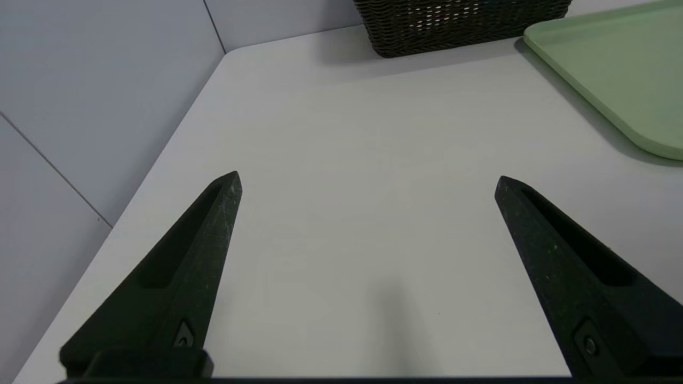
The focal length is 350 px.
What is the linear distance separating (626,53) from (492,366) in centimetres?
36.4

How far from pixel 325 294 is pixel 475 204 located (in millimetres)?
123

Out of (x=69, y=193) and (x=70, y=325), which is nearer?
(x=70, y=325)

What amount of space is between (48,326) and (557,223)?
12.72 inches

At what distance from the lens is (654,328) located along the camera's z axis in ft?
0.212

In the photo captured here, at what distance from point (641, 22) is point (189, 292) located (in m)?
0.537

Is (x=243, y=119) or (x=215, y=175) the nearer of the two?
(x=215, y=175)

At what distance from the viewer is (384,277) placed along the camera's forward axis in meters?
0.215

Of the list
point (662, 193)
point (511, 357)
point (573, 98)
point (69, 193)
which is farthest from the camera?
point (573, 98)

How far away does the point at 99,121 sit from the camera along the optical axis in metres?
0.313

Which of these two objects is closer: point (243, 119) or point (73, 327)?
point (73, 327)

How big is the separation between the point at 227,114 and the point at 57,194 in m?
0.203

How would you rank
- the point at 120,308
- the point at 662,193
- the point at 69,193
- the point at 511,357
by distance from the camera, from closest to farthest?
1. the point at 120,308
2. the point at 511,357
3. the point at 662,193
4. the point at 69,193

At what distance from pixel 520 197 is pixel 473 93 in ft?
0.916

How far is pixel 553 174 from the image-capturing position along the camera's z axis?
251 mm

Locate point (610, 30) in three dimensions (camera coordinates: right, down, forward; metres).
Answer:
(0.310, -0.189, 0.391)

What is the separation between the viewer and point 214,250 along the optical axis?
3.76 inches

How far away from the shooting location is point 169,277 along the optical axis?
0.077m

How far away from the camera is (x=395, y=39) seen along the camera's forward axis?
1.410ft

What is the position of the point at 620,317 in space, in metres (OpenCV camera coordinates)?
(0.055, 0.024, 0.067)

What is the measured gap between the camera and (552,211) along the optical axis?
0.318ft

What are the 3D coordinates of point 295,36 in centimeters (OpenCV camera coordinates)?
(-7.9, -27.4, 59.2)

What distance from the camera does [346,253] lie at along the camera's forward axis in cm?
23.4
